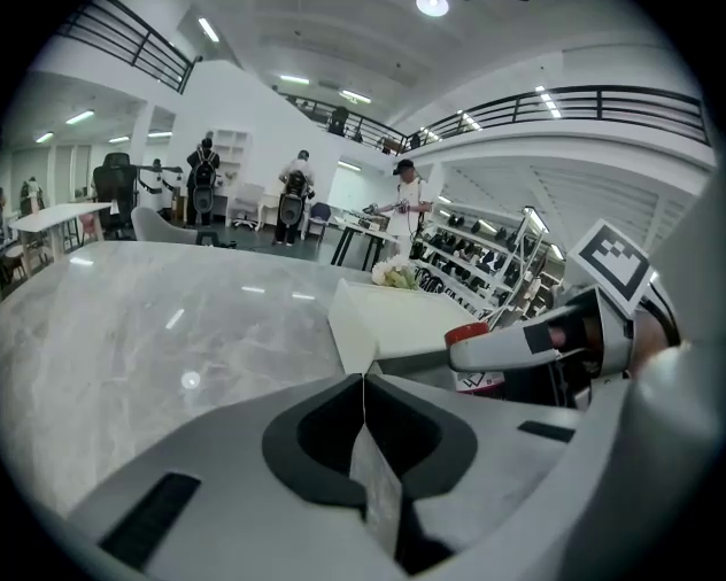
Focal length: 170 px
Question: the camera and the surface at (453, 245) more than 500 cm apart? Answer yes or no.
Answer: No

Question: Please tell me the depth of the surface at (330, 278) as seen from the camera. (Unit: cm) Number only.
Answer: 44.0

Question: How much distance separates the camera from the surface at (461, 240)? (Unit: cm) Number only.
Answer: 292.6

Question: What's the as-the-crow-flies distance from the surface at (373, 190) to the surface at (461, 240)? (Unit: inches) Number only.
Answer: 164.8

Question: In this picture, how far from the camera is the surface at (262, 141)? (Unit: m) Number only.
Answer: 2.467

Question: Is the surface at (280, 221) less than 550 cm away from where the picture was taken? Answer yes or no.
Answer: Yes

